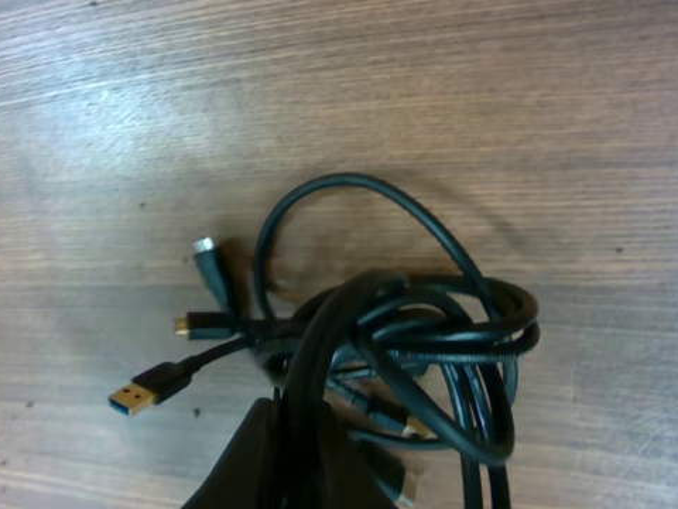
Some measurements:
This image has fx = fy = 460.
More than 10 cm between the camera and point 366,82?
Yes

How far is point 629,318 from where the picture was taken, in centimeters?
It's about 21.8 cm away.

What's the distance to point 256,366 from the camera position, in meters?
The depth is 0.248 m.

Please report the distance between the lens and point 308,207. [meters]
Close to 0.227 m.

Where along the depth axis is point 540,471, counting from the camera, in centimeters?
It's 24.0 cm away.

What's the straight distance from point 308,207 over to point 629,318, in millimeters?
155 mm or so.

